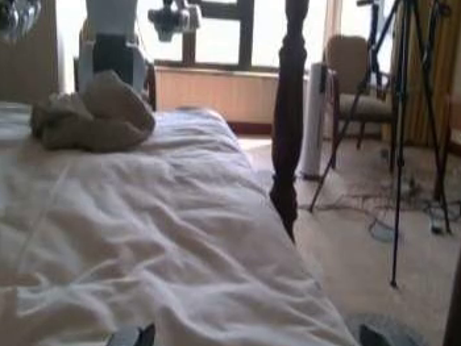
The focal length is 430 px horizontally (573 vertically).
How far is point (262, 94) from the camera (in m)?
4.531
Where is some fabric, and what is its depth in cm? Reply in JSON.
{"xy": [83, 128], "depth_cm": 112.0}
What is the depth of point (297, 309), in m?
0.530
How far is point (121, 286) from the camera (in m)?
0.544
